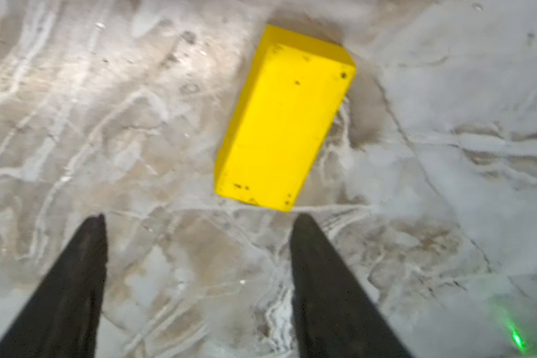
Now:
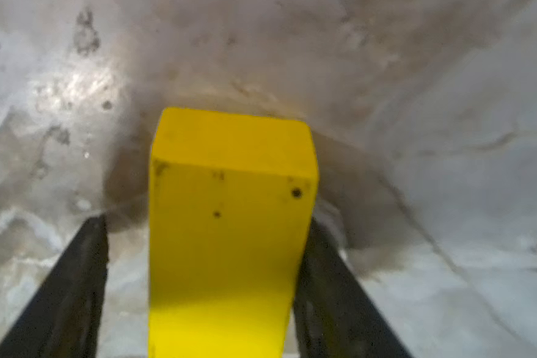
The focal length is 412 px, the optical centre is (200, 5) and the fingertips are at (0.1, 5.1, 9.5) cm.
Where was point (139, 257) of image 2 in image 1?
[218, 129]
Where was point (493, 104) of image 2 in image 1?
[440, 38]
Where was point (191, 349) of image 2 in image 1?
[250, 176]
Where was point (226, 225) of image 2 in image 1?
[301, 90]
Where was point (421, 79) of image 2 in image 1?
[405, 19]
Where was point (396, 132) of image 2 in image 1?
[388, 50]
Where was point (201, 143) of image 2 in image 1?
[294, 40]
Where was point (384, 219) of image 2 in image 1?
[373, 108]
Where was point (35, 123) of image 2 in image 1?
[175, 28]
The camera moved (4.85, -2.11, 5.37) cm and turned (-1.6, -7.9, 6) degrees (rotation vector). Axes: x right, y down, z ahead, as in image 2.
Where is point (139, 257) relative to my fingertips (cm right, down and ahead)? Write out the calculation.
Same point in image 1: (218, 129)
Lens distortion: small
Without the rotation = (218, 129) rotated by (1.6, 7.9, -6) degrees = (288, 113)
Shift in x = 288 - 139 = 149 px
Pixels from centre = 288 - 200 = 88 px
Depth = (focal length × move right - pixels from centre × move ahead) / shift = (412 × 4.85 - 88 × 5.37) / 149 = (1998.2 - 472.56) / 149 = 1525.64 / 149 = 10.2 cm
Right of the camera ≈ -1.5 cm
Down from the camera ≈ 5.8 cm
Offset = (right, down, depth) - fingertips = (-1.5, 5.8, 10.2) - (0.1, 5.1, 9.5) = (-1.6, 0.7, 0.7) cm
If I closed now, would that point be between the fingertips? maybe
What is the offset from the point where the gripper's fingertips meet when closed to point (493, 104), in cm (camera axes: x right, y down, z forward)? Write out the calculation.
Same point in image 1: (440, 38)
Lens distortion: small
Without the rotation = (440, 38) rotated by (1.6, 7.9, -6) degrees = (525, -2)
Shift in y = -2 - 104 = -106 px
Pixels from centre = -2 - 5 = -7 px
Depth = (focal length × move down - pixels from centre × move ahead) / shift = (412 × (-2.11) - (-7) × 5.37) / (-106) = (-869.32 - (-37.59)) / (-106) = -831.73 / (-106) = 7.8 cm
Right of the camera = (x - centre x) × depth / focal length = (493 - 200) × 7.8 / 412 = 5.5 cm
Down from the camera = (y - centre y) × depth / focal length = (104 - 5) × 7.8 / 412 = 1.9 cm
Offset = (right, down, depth) - fingertips = (5.5, 1.9, 7.8) - (0.1, 5.1, 9.5) = (5.4, -3.2, -1.7) cm
If I closed now, would that point be between the fingertips? no
